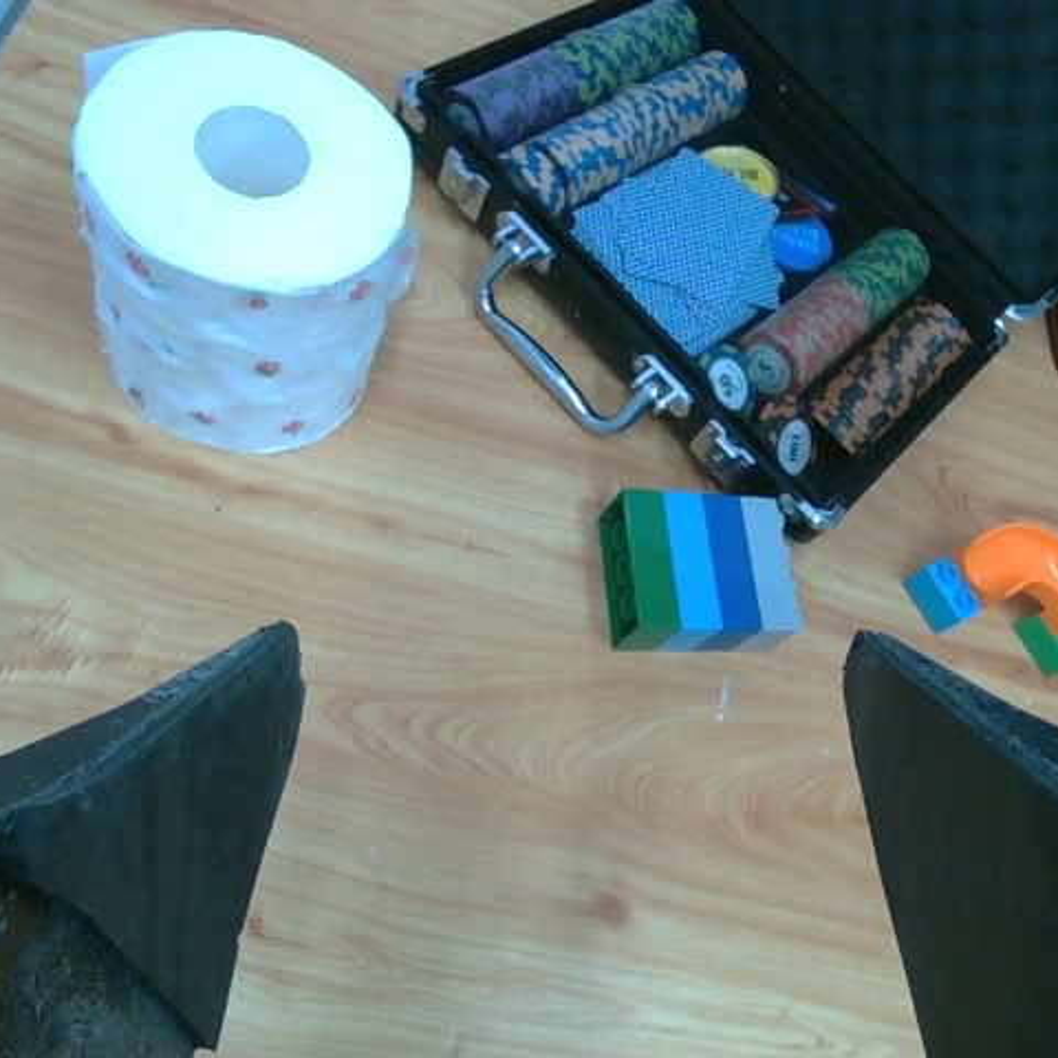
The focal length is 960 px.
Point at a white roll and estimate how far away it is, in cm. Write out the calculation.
Position in the image: (243, 159)
Edge pixels: (92, 253), (408, 228)
Apparent span = sqrt((408 - 92)^2 + (253 - 228)^2) = 317 px
True span ≈ 10.4 cm
Distance from the camera = focal length * true span / apparent span = 960 * 10.4 / 317 = 31.5 cm
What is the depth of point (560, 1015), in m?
0.35
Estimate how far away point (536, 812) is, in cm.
37.6
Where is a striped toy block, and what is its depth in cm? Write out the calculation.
Position in the image: (697, 552)
Edge pixels: (605, 572), (791, 567)
Apparent span = sqrt((791 - 605)^2 + (572 - 567)^2) = 186 px
True span ≈ 8.3 cm
Distance from the camera = focal length * true span / apparent span = 960 * 8.3 / 186 = 42.8 cm
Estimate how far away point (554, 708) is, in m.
0.40
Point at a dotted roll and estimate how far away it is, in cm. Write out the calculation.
Position in the image: (898, 364)
Edge pixels: (862, 346), (916, 401)
Apparent span = sqrt((916 - 862)^2 + (401 - 346)^2) = 77 px
True span ≈ 4.0 cm
Distance from the camera = focal length * true span / apparent span = 960 * 4.0 / 77 = 49.9 cm
